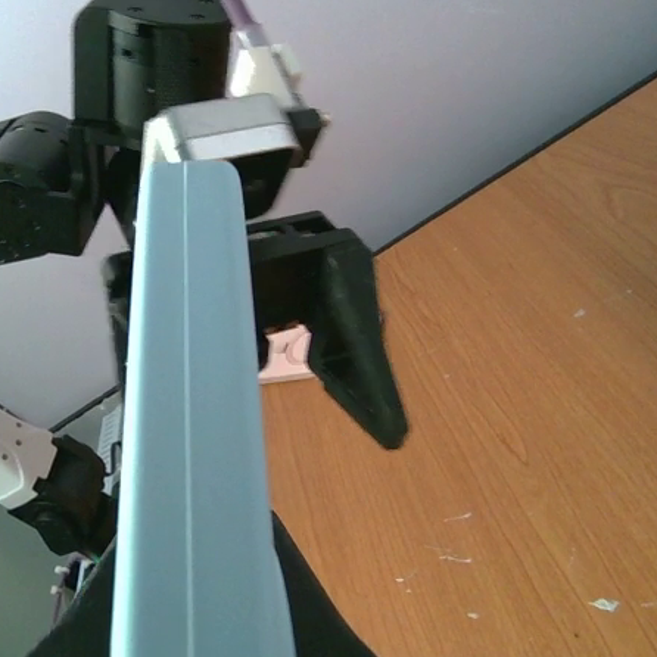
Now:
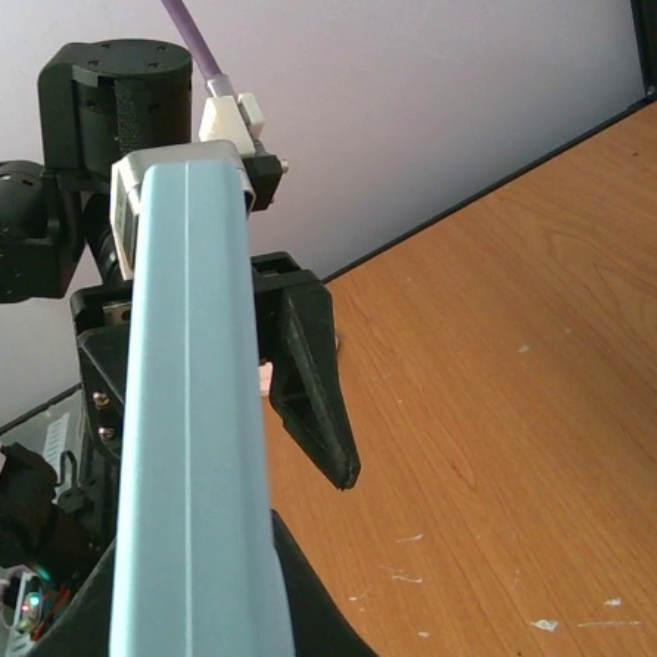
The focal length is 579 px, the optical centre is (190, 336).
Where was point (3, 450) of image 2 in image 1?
[54, 441]
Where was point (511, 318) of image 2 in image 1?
[566, 282]
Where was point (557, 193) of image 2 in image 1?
[617, 144]
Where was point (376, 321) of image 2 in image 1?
[421, 295]
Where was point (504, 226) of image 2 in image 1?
[557, 184]
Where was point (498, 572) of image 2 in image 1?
[552, 550]
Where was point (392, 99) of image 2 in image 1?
[429, 62]
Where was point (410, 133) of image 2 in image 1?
[451, 96]
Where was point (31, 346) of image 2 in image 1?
[82, 342]
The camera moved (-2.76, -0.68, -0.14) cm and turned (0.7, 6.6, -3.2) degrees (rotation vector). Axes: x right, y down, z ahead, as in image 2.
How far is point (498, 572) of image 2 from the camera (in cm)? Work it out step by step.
In image 1: (552, 550)
Lens distortion: small
Corrected for the turn = (552, 550) rotated by (-0.7, -6.6, 3.2) degrees = (455, 562)
Parallax in x = 455 - 498 = -43 px
Pixels from centre = 455 - 190 = 265 px
Depth = (focal length * move right - pixels from centre * move ahead) / parallax = (579 * (-2.76) - 265 * (-0.14)) / (-43) = (-1598.04 - (-37.1)) / (-43) = -1560.94 / (-43) = 36.3 cm
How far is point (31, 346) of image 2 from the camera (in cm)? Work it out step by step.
In image 1: (82, 342)
Lens distortion: small
Corrected for the turn = (82, 342) rotated by (-0.7, -6.6, 3.2) degrees = (11, 341)
Parallax in x = 11 - 31 = -20 px
Pixels from centre = 11 - 190 = -179 px
Depth = (focal length * move right - pixels from centre * move ahead) / parallax = (579 * (-2.76) - (-179) * (-0.14)) / (-20) = (-1598.04 - 25.06) / (-20) = -1623.1 / (-20) = 81.2 cm
